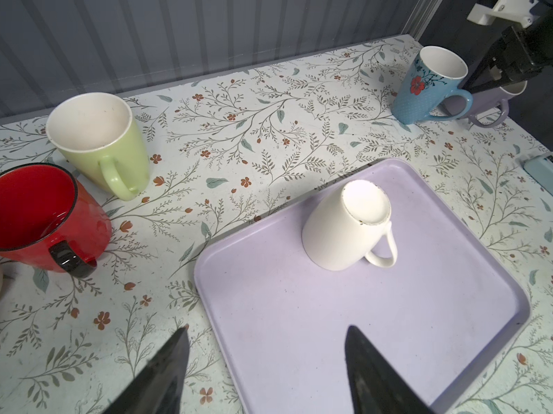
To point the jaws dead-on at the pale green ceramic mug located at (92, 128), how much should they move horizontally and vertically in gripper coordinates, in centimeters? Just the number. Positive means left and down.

[+21.1, -4.1]

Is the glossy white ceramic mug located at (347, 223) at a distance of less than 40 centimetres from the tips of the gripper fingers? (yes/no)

yes

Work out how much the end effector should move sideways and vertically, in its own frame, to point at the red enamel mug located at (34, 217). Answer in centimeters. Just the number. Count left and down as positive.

[+26.6, +4.3]

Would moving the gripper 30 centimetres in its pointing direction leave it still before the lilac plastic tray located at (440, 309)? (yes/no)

no

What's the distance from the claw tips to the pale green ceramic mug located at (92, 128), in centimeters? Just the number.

32.0

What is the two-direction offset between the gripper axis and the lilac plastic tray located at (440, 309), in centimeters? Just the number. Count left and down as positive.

[-22.7, +15.8]

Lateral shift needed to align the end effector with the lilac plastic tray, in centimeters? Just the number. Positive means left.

-22.7

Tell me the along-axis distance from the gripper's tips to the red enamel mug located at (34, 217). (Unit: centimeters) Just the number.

17.8

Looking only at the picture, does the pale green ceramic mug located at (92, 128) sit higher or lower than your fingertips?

higher

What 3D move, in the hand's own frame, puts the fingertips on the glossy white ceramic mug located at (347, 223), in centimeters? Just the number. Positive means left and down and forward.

[-8.2, +2.8, +13.5]

